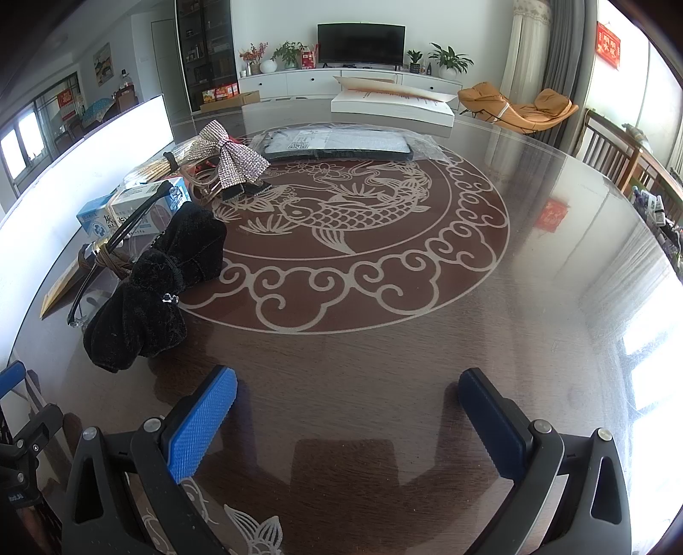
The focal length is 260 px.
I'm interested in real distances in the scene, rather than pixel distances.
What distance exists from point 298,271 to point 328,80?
289.6 cm

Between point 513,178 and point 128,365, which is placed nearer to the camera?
point 128,365

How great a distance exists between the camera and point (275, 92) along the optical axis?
219.6cm

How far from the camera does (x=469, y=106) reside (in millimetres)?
1466

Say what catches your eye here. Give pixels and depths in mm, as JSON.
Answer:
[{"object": "flat plastic-wrapped dark package", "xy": [337, 143], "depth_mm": 248}, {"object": "glittery silver bow", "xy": [233, 156], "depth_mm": 175}, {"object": "white box", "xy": [393, 107], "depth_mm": 349}, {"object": "black bow", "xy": [158, 290], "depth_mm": 109}]

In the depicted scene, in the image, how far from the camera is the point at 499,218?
0.195 m

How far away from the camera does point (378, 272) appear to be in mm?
155

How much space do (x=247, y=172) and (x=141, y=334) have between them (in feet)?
0.472

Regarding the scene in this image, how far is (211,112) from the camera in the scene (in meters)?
0.459

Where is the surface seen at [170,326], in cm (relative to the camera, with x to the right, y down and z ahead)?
(-8.5, 1.6, 10.6)

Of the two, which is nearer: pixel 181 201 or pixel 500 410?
pixel 500 410

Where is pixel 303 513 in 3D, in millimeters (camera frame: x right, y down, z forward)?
(-17, 91, 80)

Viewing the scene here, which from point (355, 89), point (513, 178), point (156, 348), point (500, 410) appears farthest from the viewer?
point (355, 89)

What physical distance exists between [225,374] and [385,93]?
0.523 meters

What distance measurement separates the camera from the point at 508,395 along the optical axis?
0.356 ft

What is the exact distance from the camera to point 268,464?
9.2cm

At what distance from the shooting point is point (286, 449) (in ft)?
0.319

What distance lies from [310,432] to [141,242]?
21.1 centimetres
